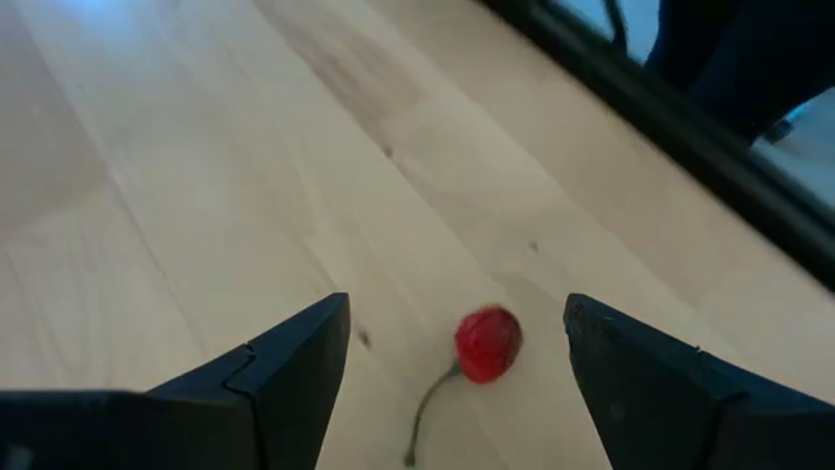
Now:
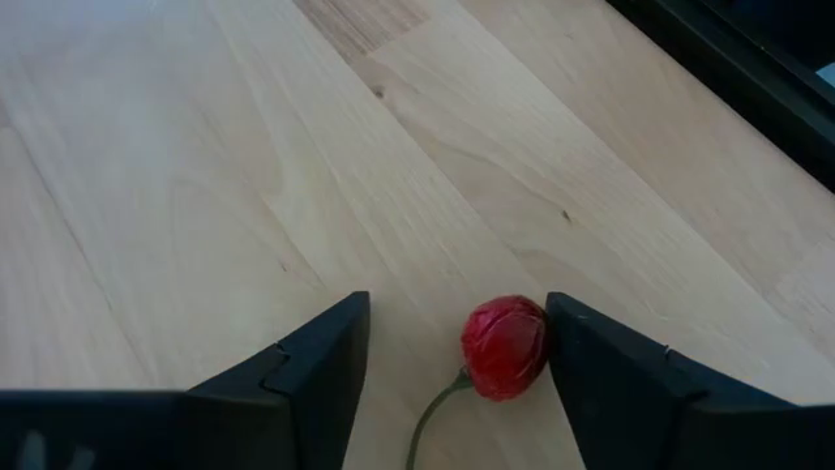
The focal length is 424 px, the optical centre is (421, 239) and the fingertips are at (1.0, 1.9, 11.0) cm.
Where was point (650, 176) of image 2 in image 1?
[603, 217]
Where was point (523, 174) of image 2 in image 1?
[502, 215]
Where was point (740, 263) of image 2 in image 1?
[673, 283]
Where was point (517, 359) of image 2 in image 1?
[496, 351]
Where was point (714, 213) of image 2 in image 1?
[654, 246]
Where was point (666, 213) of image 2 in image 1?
[615, 245]
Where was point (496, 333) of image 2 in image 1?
[480, 332]
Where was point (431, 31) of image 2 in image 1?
[430, 104]
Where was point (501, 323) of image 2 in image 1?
[484, 324]
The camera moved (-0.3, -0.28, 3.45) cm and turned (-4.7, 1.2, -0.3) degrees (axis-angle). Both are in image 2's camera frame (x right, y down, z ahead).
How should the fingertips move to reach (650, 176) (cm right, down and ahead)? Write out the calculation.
Same point in image 1: (603, 217)
Lens distortion: small
Without the rotation = (603, 217) rotated by (4.7, -1.2, 0.3) degrees = (594, 183)
Disparity in x = 594 - 650 = -56 px
Pixels from centre = 594 - 421 = 173 px
Depth = (focal length * move right - pixels from centre * move ahead) / disparity = (424 * (-0.3) - 173 * 3.45) / (-56) = (-127.2 - 596.85) / (-56) = -724.05 / (-56) = 12.9 cm
Right of the camera = (x - centre x) * depth / focal length = (650 - 421) * 12.9 / 424 = 7.0 cm
Down from the camera = (y - centre y) * depth / focal length = (176 - 239) * 12.9 / 424 = -1.9 cm
Offset = (right, down, depth) - fingertips = (7.0, -1.9, 12.9) - (1.0, 1.9, 11.0) = (6.0, -3.8, 1.9) cm
Between the fingers? no
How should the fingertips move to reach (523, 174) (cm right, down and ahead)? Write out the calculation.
Same point in image 1: (502, 215)
Lens distortion: small
Without the rotation = (502, 215) rotated by (4.7, -1.2, 0.3) degrees = (494, 180)
Disparity in x = 494 - 523 = -29 px
Pixels from centre = 494 - 421 = 73 px
Depth = (focal length * move right - pixels from centre * move ahead) / disparity = (424 * (-0.3) - 73 * 3.45) / (-29) = (-127.2 - 251.85) / (-29) = -379.05 / (-29) = 13.1 cm
Right of the camera = (x - centre x) * depth / focal length = (523 - 421) * 13.1 / 424 = 3.2 cm
Down from the camera = (y - centre y) * depth / focal length = (174 - 239) * 13.1 / 424 = -2.0 cm
Offset = (right, down, depth) - fingertips = (3.2, -2.0, 13.1) - (1.0, 1.9, 11.0) = (2.2, -3.9, 2.1) cm
Between the fingers? no
